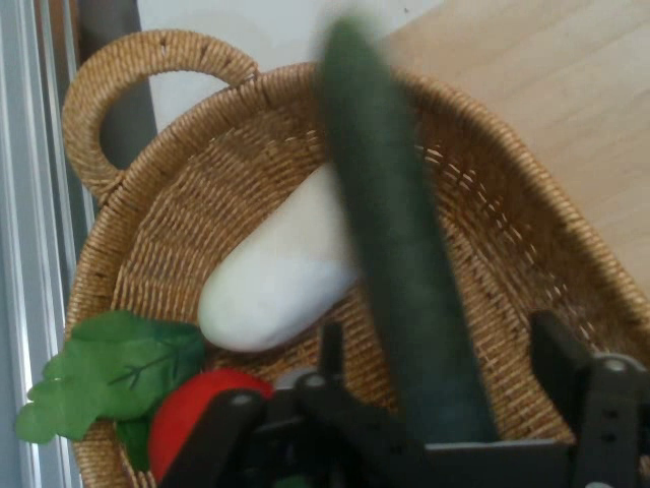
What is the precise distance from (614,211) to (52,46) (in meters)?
0.448

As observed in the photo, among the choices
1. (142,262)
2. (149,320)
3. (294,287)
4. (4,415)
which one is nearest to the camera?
(294,287)

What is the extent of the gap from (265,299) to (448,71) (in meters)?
0.166

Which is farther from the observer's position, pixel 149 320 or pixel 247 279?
pixel 149 320

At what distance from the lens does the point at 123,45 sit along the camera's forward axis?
27.5 centimetres

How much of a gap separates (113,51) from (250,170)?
0.103 m

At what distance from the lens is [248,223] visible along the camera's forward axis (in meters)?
0.366

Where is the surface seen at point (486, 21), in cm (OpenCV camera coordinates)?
(8.9, -12.3, 34.3)

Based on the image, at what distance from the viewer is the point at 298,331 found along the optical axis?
1.011ft

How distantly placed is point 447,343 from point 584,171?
131mm

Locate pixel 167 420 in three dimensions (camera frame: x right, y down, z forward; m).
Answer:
(-0.076, 0.085, 0.298)

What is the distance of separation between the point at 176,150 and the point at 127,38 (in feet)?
0.208

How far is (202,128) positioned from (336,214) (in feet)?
0.287

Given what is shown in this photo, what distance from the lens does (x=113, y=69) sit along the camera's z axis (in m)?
0.274

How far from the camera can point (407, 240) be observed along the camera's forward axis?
24.7 cm

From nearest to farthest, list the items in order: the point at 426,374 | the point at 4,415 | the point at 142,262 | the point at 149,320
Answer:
the point at 426,374, the point at 149,320, the point at 142,262, the point at 4,415

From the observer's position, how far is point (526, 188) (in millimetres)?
253

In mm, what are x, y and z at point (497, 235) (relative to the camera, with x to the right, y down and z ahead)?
(84, -4, 303)

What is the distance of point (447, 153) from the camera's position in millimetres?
299

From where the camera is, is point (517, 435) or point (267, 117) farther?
point (267, 117)

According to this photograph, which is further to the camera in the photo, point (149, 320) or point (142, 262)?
point (142, 262)

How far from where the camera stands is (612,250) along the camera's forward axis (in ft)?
0.981

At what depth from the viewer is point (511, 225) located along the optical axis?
29.3cm
